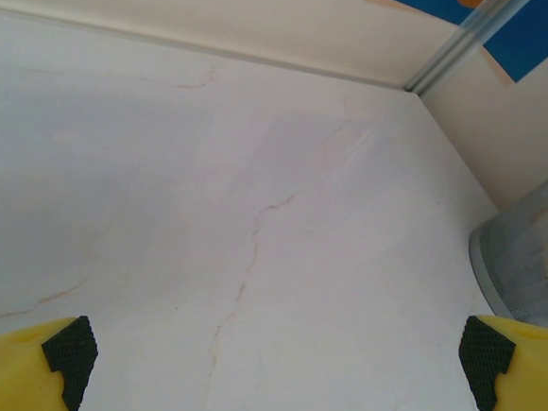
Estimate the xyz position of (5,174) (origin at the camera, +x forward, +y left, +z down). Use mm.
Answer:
(264, 195, -23)

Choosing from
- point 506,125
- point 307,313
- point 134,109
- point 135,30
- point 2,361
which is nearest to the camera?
point 2,361

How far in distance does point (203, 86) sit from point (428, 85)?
1.678 ft

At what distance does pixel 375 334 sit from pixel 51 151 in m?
0.324

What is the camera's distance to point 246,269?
32.1 centimetres

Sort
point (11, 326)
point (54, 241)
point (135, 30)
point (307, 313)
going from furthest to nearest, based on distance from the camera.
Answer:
point (135, 30) > point (307, 313) > point (54, 241) > point (11, 326)

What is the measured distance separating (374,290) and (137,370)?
239mm

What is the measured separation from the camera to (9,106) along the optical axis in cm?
29.5

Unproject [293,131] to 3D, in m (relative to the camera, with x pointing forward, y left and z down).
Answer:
(0.462, -0.024, -0.092)

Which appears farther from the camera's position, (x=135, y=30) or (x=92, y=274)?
(x=135, y=30)

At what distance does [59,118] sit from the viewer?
31.1 cm

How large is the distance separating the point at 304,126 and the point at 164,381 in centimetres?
34.0

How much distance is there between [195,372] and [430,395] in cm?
22.4

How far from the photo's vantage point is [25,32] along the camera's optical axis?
34.2cm

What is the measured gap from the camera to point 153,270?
0.281 meters

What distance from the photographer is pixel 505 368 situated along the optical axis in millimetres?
78

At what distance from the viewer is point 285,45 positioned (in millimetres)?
546

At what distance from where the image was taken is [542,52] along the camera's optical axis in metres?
0.594

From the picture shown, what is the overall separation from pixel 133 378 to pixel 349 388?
171mm

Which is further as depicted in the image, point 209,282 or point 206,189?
point 206,189

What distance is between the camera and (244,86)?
0.464 m

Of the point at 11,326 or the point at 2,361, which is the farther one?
the point at 11,326

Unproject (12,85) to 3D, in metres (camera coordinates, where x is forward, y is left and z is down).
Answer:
(0.306, 0.221, -0.102)
